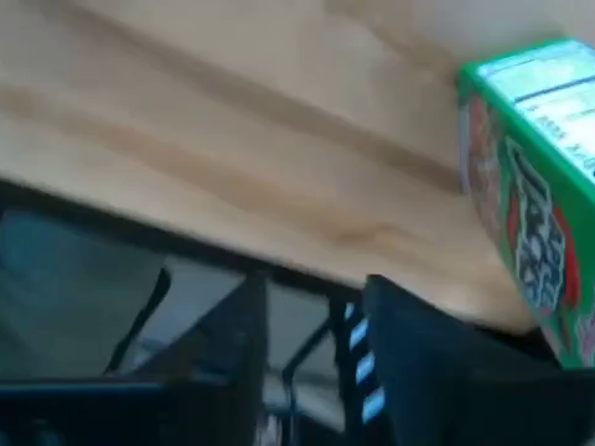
The green box at pixel column 550, row 186 has a depth from the camera of 118 mm.
Between pixel column 140, row 61 and pixel column 190, row 228, the one closer to the camera is pixel column 140, row 61.
In the real scene, pixel column 559, row 337 and the green box at pixel column 550, row 186 are separated by 52 mm, point to point.
The scene depth at pixel column 559, row 337 is 134 mm.
Along the camera's viewing axis, pixel column 221, row 244 is 237 mm out.
